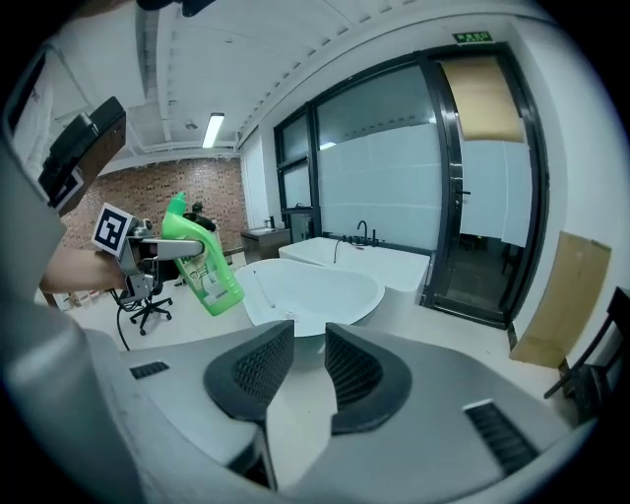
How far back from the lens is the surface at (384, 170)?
From the lens, the surface at (384, 170) is about 4.3ft away.
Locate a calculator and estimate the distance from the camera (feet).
There isn't a calculator in this view.
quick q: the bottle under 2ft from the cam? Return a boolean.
true
